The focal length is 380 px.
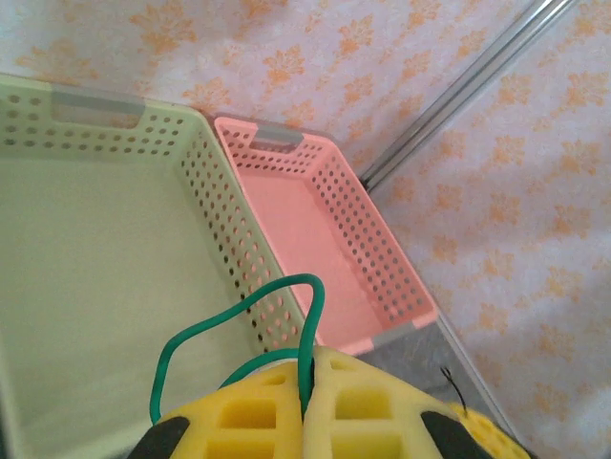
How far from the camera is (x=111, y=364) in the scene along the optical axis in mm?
293

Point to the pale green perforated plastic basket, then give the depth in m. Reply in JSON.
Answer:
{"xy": [204, 190], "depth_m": 0.415}

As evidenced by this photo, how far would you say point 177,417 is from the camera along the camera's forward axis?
6.2cm

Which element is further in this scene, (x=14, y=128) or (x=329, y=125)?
(x=329, y=125)

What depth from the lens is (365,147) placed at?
68.4cm

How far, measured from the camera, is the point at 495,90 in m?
0.606

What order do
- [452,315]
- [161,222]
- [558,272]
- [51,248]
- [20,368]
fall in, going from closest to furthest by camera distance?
[20,368] → [51,248] → [161,222] → [558,272] → [452,315]

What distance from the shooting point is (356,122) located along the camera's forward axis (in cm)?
59.9

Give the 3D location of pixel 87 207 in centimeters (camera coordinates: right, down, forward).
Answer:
(-20.6, -2.2, 36.0)

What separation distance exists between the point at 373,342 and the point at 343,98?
342 millimetres

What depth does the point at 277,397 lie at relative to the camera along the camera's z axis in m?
0.068

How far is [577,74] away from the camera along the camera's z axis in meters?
0.530

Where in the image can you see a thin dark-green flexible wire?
(239,310)

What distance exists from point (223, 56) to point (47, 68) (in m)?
0.157

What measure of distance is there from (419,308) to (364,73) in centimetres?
31.7

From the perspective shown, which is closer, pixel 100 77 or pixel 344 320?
pixel 100 77

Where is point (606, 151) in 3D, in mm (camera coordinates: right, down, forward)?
(422, -109, 513)

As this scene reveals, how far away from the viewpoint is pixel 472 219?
64.9 centimetres

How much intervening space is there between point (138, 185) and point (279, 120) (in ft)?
0.668
